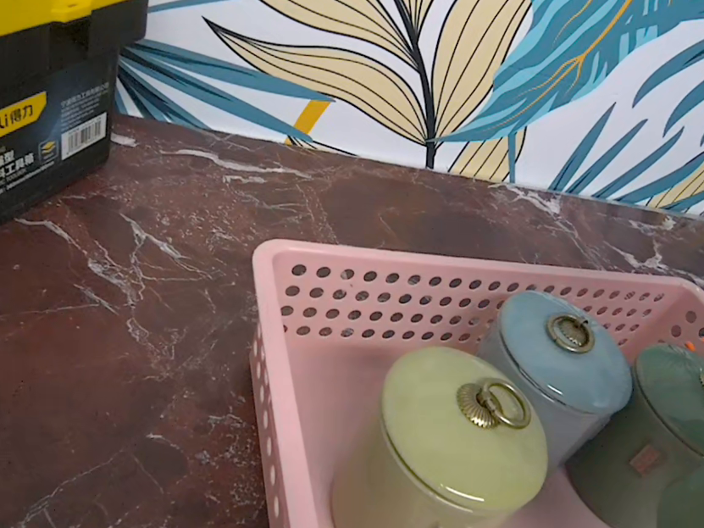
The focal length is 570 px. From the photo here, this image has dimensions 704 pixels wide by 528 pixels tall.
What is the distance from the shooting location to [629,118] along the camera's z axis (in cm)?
66.6

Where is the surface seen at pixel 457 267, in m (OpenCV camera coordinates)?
(0.065, 0.002, 0.354)

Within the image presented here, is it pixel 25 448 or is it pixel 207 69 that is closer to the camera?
pixel 25 448

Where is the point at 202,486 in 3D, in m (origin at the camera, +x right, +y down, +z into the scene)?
(-0.077, 0.107, 0.289)

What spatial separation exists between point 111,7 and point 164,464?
0.25m

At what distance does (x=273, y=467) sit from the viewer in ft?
0.89

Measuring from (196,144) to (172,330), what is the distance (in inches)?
7.90

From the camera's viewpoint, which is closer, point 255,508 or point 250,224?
point 255,508

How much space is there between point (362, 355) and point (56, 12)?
0.26m

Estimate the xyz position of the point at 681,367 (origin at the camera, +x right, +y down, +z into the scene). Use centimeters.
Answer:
(19.1, 5.7, 33.7)

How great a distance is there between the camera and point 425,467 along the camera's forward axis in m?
0.23

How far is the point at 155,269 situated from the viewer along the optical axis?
0.38 metres

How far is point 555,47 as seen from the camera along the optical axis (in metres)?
0.59

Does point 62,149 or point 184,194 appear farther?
point 184,194

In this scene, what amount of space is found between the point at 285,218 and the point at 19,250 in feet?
0.63

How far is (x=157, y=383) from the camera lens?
0.32 m

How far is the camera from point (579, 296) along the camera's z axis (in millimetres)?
405

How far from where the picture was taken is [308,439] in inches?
12.76

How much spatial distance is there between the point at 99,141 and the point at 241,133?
0.563 ft

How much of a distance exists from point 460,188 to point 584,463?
304 millimetres

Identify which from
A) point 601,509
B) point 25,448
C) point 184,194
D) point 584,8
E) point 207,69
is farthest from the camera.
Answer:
point 584,8

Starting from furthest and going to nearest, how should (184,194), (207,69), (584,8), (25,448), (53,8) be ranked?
(584,8) > (207,69) > (184,194) > (53,8) > (25,448)

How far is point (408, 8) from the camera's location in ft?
1.72
